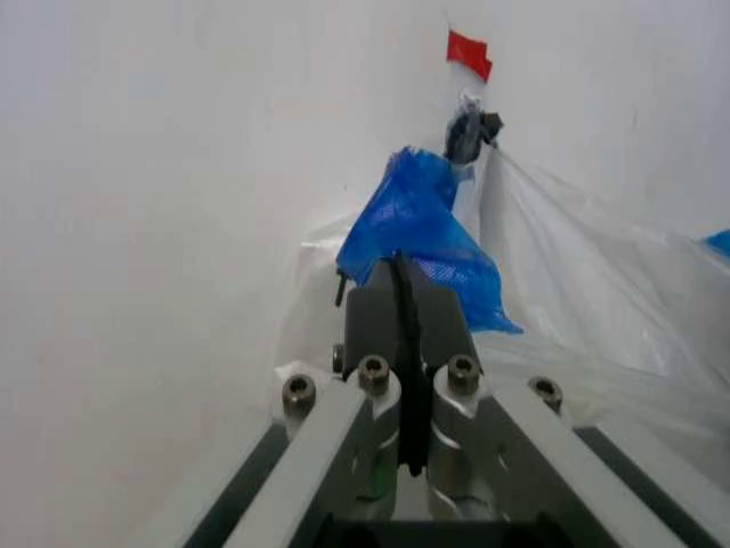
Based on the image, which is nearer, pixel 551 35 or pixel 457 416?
pixel 457 416

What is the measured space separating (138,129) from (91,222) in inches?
3.02

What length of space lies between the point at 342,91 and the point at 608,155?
1.201 feet

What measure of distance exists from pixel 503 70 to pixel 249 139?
299mm

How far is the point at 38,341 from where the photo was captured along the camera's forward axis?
13.30 inches

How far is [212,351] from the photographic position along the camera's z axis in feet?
1.25

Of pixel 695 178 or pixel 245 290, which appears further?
pixel 695 178

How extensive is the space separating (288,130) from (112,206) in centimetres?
17.2

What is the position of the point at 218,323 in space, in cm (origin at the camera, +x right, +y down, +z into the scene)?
(-14.9, 3.5, 37.9)

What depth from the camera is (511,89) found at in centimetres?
44.4

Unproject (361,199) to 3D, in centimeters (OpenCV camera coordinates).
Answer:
(-0.4, -6.4, 40.6)

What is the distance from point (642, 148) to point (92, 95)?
0.65m

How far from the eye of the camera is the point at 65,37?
0.32 metres

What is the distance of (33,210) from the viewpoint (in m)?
0.33

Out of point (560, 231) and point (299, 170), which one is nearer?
point (299, 170)

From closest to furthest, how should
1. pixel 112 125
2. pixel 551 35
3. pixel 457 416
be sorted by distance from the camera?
pixel 457 416, pixel 112 125, pixel 551 35

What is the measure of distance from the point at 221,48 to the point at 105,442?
309 mm

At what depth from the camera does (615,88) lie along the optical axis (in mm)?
487

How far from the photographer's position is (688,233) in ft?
1.82

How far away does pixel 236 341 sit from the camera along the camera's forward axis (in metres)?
0.39

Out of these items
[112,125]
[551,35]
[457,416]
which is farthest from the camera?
[551,35]

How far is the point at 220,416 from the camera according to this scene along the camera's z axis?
0.39 metres

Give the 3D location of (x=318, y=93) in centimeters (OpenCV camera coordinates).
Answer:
(-4.7, -14.2, 38.2)
